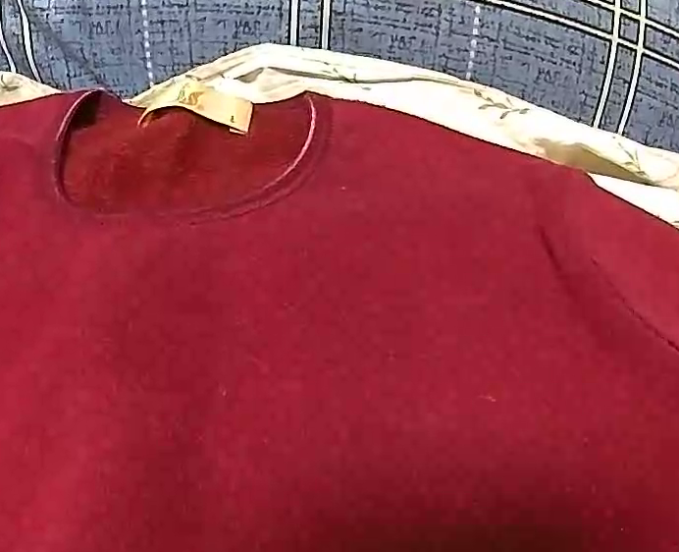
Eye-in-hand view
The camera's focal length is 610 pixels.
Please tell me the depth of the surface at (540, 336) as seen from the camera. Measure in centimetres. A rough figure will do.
I'd say 15 centimetres.
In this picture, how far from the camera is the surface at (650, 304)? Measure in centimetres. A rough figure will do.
I'd say 16 centimetres.
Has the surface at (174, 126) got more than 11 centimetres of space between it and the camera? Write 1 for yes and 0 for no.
1
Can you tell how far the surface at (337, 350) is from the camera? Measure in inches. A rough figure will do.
Close to 6 inches.
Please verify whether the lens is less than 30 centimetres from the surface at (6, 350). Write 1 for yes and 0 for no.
1
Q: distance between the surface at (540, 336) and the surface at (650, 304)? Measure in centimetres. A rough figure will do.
4 centimetres or so.
